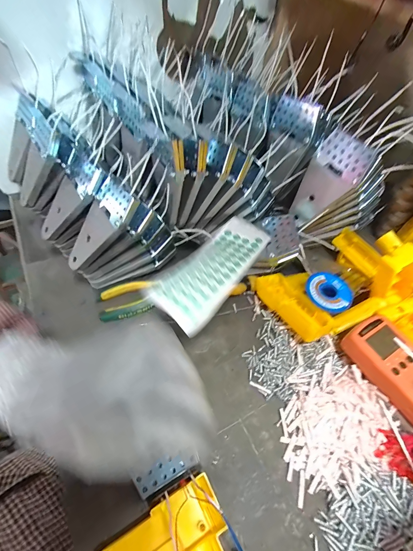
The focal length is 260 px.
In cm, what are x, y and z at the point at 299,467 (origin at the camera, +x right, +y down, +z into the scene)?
(10.4, 21.5, 29.6)

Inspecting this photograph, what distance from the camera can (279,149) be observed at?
38.8cm

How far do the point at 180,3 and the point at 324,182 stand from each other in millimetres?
366

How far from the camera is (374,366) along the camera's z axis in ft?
1.020

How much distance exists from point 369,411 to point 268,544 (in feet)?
0.576

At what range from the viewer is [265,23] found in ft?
1.586

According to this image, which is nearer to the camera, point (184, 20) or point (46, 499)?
point (46, 499)

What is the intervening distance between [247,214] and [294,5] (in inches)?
14.60

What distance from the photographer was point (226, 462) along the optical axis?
29.7cm

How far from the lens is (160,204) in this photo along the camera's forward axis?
0.371 metres

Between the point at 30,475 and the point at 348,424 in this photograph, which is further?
the point at 30,475

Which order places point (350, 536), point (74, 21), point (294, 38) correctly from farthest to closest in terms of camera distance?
point (294, 38)
point (74, 21)
point (350, 536)

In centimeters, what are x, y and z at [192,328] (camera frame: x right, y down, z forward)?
(-1.3, 4.9, 24.3)

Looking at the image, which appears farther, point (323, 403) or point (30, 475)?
point (30, 475)

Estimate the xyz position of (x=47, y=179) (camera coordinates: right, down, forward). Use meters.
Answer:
(-0.235, -0.142, 0.391)

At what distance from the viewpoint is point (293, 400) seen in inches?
12.98

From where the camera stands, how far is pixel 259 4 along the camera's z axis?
0.461 metres

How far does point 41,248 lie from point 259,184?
0.365m

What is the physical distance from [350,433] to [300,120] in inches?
15.70

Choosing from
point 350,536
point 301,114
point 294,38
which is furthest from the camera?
point 294,38

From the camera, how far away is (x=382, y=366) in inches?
12.08

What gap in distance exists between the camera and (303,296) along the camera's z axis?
1.286ft

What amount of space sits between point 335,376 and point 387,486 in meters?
0.115
